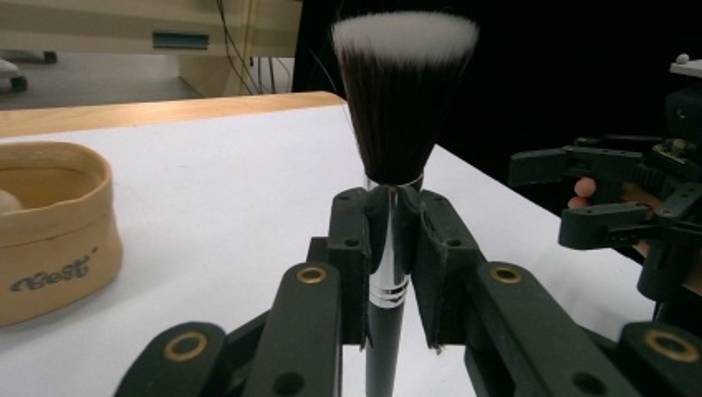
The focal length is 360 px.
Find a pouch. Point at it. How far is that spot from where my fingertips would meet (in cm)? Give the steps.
Where the fingertips would meet: at (382, 222), depth ≈ 11.4 cm
Pouch: at (52, 224), depth ≈ 17.9 cm
Ahead = object depth - fingertip depth = 17.9 - 11.4 = 6.5 cm
Right of the fingertips ≈ -16.0 cm
Down from the fingertips ≈ 0.6 cm
Distance = √(ahead² + right² + down²) = √(6.5² + (-16.0)² + 0.6²) = 17.3 cm
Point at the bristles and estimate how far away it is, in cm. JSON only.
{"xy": [403, 91], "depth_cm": 7.0}
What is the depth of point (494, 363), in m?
0.07
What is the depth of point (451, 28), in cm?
6.9
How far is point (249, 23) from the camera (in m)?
1.52
